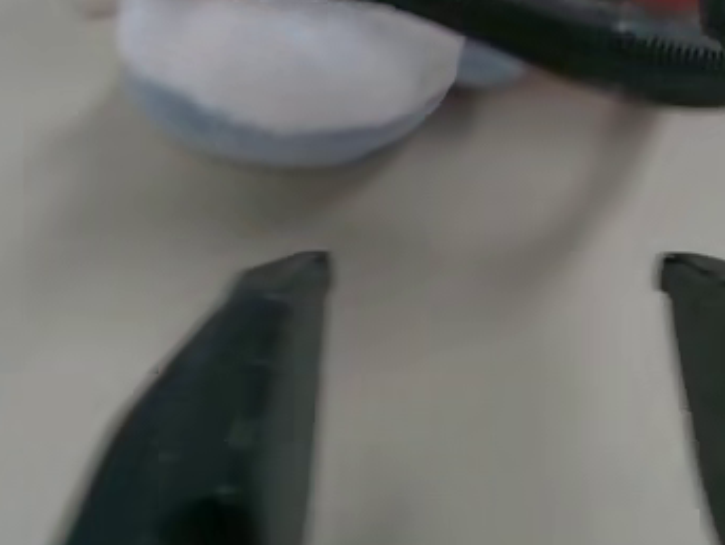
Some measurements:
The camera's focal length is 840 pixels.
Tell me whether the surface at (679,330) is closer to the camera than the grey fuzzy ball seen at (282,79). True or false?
True
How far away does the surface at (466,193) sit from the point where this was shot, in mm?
About 178 millimetres.
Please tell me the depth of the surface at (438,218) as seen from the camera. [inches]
The depth is 6.9 inches.
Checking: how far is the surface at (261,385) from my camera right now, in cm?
Depth: 7.1 centimetres.
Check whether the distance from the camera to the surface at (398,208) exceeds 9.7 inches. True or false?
False
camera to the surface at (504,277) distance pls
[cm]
I'd estimate 16.6 centimetres.
